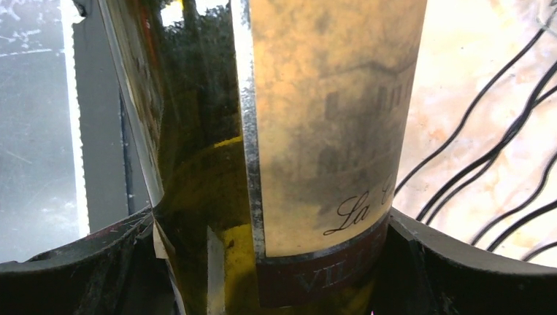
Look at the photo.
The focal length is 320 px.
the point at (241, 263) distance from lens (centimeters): 7.2
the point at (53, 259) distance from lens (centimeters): 7.1
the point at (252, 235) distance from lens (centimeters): 6.8
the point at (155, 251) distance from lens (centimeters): 9.7
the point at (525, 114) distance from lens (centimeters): 25.3
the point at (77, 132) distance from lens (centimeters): 34.8
